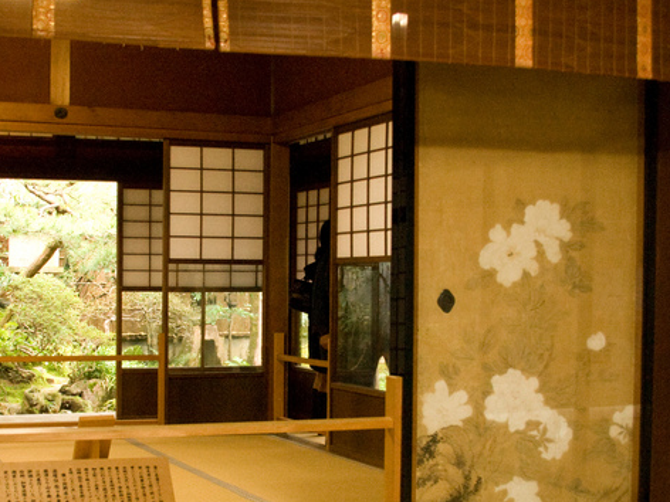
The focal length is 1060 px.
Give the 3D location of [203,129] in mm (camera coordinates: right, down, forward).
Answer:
(-919, -841, 7486)

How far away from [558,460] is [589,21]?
1512 mm

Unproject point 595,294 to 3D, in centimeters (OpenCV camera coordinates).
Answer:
(94, 16, 390)

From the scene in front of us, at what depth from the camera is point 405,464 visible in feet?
11.6

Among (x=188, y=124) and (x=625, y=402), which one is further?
(x=188, y=124)

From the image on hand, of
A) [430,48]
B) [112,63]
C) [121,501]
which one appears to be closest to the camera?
[430,48]

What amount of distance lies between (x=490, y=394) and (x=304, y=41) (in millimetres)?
1375

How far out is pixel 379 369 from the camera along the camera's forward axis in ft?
20.2

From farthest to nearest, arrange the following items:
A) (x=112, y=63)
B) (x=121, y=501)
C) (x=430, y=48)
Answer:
(x=112, y=63)
(x=121, y=501)
(x=430, y=48)

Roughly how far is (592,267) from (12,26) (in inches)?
85.4

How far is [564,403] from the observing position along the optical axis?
3.84 m

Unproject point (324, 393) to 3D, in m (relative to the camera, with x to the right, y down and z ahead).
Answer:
(-0.07, 0.94, 6.94)

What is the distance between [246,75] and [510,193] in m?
4.18

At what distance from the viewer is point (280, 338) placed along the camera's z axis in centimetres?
741

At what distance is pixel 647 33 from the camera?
373 centimetres

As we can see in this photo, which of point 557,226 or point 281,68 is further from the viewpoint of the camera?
point 281,68

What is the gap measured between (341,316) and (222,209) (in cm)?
162

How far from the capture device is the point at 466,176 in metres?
3.68

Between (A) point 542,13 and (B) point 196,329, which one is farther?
(B) point 196,329

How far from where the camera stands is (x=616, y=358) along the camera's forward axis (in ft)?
12.9

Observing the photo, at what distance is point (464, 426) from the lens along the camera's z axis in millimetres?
3648

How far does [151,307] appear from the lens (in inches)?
388

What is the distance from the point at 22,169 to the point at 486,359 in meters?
4.95
